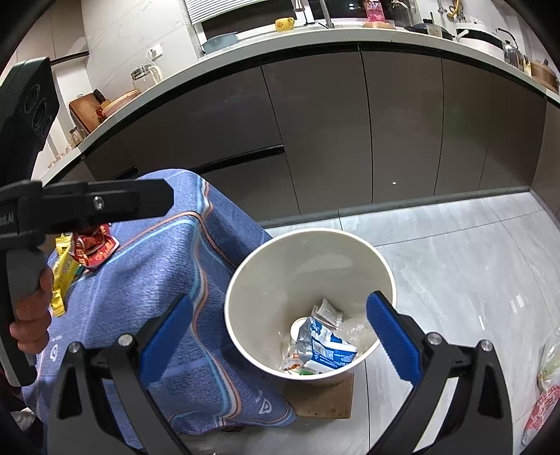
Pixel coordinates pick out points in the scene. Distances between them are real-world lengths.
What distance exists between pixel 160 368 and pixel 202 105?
0.80m

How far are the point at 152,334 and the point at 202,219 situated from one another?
18.5cm

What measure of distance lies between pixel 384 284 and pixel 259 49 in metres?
0.72

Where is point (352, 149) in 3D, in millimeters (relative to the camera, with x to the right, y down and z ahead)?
(271, -316, 740)

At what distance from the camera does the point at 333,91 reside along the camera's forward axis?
1.943ft

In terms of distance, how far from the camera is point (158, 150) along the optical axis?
755 mm

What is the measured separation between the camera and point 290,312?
38.4 centimetres

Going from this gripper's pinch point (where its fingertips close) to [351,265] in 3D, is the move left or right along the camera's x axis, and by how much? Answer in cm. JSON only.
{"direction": "right", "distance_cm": 10.0}

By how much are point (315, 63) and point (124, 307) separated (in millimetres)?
758

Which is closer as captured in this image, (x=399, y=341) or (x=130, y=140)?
(x=399, y=341)

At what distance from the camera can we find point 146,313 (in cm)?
14.0

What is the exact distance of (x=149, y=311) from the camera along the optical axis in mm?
143

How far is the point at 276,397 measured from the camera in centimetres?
26.5

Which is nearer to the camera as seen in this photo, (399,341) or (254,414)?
(399,341)

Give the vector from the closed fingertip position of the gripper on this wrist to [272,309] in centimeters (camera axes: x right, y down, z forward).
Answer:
(-1.6, 9.4, 22.0)

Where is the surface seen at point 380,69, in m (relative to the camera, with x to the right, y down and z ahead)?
(0.336, -0.549, 0.506)

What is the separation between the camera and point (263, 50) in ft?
1.63

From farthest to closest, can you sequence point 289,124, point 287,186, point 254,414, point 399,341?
1. point 287,186
2. point 289,124
3. point 254,414
4. point 399,341

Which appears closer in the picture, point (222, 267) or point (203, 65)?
point (222, 267)

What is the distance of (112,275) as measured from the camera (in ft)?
0.58

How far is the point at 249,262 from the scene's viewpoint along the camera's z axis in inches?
11.11

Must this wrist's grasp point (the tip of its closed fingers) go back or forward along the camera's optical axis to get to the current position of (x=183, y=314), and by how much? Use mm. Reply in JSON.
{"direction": "back", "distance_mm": 31}

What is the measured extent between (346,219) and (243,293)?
795mm

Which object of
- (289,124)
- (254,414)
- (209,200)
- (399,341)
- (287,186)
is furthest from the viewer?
(287,186)

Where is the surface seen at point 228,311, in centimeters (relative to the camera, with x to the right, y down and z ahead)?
(-6.0, 8.9, 22.8)

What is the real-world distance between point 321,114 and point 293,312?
0.63m

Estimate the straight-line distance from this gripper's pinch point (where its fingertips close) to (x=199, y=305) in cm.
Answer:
11.7
